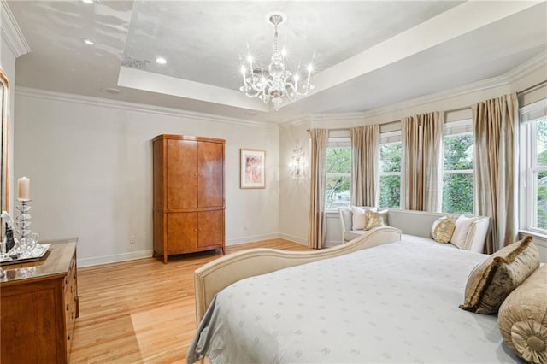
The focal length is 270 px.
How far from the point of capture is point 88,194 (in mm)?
4156

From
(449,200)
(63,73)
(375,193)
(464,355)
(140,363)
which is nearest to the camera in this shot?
(464,355)

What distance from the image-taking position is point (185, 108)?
471 centimetres

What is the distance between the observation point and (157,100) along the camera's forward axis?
427cm

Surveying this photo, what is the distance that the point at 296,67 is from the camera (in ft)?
12.1

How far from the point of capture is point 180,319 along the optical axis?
8.45ft

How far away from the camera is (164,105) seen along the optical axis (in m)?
4.57

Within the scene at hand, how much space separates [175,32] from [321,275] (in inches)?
108

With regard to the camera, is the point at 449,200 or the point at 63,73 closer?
the point at 63,73

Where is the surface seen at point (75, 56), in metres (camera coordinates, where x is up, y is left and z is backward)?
(1.31, 2.06, -2.81)

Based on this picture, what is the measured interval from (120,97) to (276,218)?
3.81 meters

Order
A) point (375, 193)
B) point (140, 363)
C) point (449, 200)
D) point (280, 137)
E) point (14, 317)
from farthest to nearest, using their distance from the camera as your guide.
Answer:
1. point (280, 137)
2. point (375, 193)
3. point (449, 200)
4. point (140, 363)
5. point (14, 317)

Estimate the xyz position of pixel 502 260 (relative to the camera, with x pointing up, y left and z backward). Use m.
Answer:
(-0.35, -1.02, -1.21)

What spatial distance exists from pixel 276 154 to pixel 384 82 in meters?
3.08

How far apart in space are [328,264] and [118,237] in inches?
151

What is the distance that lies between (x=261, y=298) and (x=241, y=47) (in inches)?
110

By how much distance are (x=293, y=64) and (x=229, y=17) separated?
124cm

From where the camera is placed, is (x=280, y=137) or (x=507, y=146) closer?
(x=507, y=146)

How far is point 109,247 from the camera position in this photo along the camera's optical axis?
4301 millimetres

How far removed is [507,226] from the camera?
336cm

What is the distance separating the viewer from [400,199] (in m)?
4.64

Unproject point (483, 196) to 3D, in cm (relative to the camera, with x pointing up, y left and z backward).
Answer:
(-19, -282, -362)

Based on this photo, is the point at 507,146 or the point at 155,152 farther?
the point at 155,152
